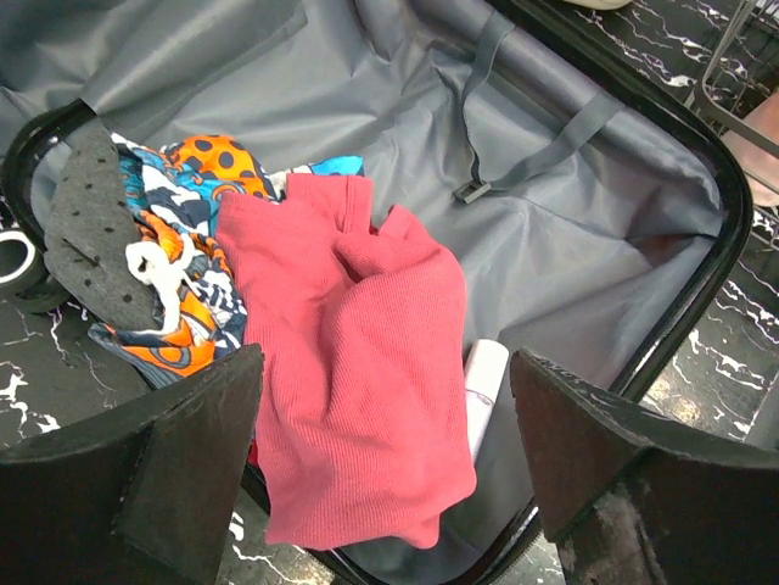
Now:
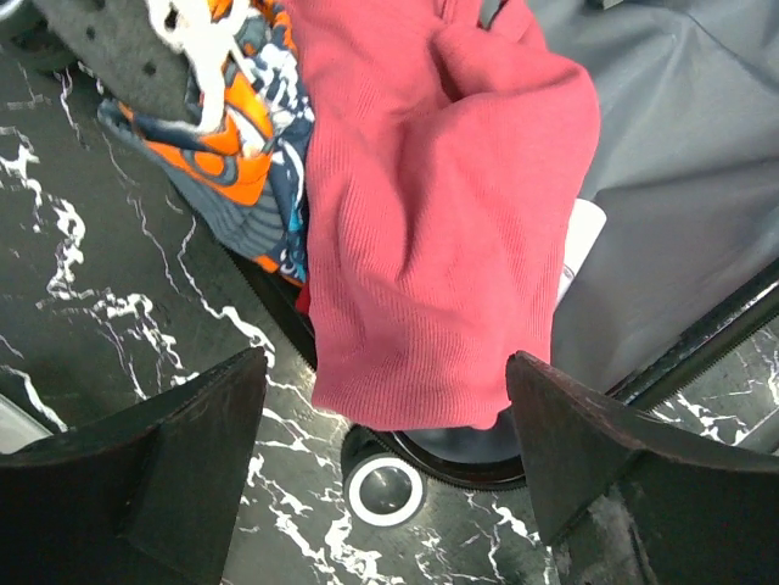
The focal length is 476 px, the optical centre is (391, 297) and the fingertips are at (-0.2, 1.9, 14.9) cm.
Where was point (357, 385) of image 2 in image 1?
[300, 512]
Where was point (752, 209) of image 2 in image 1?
[608, 321]
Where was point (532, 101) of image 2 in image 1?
[409, 275]
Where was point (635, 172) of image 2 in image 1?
[523, 312]
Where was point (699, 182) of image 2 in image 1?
[570, 309]
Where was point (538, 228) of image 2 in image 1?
[435, 365]
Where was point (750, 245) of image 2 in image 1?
[612, 349]
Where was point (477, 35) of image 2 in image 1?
[366, 238]
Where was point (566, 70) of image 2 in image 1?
[433, 250]
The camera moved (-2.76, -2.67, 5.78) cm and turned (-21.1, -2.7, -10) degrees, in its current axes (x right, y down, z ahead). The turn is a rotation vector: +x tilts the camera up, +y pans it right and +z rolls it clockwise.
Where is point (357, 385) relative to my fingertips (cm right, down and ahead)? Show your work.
Match in image 1: (300, 512)
Lens distortion: small
Without the rotation = (300, 512) rotated by (21.1, 2.7, 10) degrees = (312, 309)
Shift in y = 309 - 385 = -76 px
Pixels from centre = 309 - 297 = 12 px
Depth = (focal length · move down - pixels from centre · move ahead) / shift = (476 · (-2.67) - 12 · 5.78) / (-76) = (-1270.92 - 69.36) / (-76) = -1340.28 / (-76) = 17.6 cm
Right of the camera = (x - centre x) · depth / focal length = (357 - 391) · 17.6 / 476 = -1.3 cm
Down from the camera = (y - centre y) · depth / focal length = (385 - 297) · 17.6 / 476 = 3.3 cm
Offset = (right, down, depth) - fingertips = (-1.3, 3.3, 17.6) - (-0.2, 1.9, 14.9) = (-1.1, 1.4, 2.7) cm
Between the fingers? no
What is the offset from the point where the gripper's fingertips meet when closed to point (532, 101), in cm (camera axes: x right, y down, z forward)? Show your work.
Match in image 1: (409, 275)
Lens distortion: small
Without the rotation = (409, 275) rotated by (21.1, 2.7, 10) degrees = (455, 94)
Shift in x = 455 - 532 = -77 px
Pixels from centre = 455 - 391 = 64 px
Depth = (focal length · move right - pixels from centre · move ahead) / shift = (476 · (-2.76) - 64 · 5.78) / (-77) = (-1313.76 - 369.92) / (-77) = -1683.68 / (-77) = 21.9 cm
Right of the camera = (x - centre x) · depth / focal length = (532 - 391) · 21.9 / 476 = 6.5 cm
Down from the camera = (y - centre y) · depth / focal length = (101 - 297) · 21.9 / 476 = -9.0 cm
Offset = (right, down, depth) - fingertips = (6.5, -9.0, 21.9) - (-0.2, 1.9, 14.9) = (6.7, -10.9, 7.0) cm
Between the fingers? no
